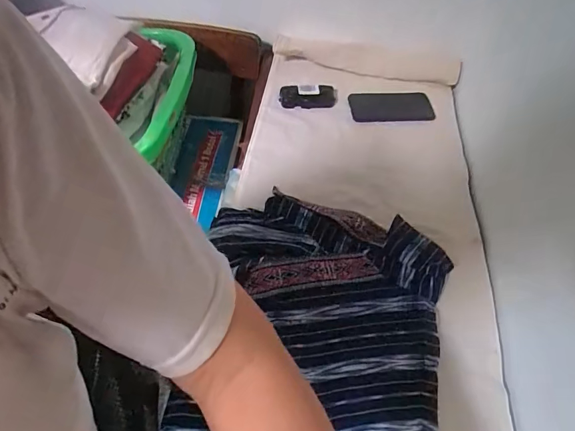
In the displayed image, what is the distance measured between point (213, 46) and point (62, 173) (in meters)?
0.773

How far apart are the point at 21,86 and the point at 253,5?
0.910 m

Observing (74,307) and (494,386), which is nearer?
(74,307)

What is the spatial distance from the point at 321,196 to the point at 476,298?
0.936 feet

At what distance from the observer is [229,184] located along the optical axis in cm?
69.0

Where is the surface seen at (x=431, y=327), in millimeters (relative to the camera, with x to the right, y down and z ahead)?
(193, 150, 544)

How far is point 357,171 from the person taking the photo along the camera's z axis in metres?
0.709

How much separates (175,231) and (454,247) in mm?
522

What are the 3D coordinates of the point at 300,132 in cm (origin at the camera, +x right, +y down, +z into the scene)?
(2.5, -15.8, 77.5)

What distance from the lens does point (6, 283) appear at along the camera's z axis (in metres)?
0.197

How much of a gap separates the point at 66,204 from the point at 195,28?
0.807m

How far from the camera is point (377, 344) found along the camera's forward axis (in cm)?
53.8

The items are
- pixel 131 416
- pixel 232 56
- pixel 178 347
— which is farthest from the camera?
pixel 232 56

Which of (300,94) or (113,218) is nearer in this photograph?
(113,218)

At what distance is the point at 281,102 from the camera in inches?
32.04

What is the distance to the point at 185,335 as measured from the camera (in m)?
0.230

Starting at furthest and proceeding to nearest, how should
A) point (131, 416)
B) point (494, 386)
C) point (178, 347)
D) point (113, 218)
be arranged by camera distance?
point (494, 386) > point (131, 416) > point (178, 347) > point (113, 218)

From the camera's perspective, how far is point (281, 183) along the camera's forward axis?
0.707m

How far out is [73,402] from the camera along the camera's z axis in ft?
1.068

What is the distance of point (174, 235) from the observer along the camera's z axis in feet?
0.751

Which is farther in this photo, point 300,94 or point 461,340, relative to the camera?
point 300,94

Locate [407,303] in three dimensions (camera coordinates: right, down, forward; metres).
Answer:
(0.165, 0.121, 0.557)

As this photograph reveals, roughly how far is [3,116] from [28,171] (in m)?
0.024
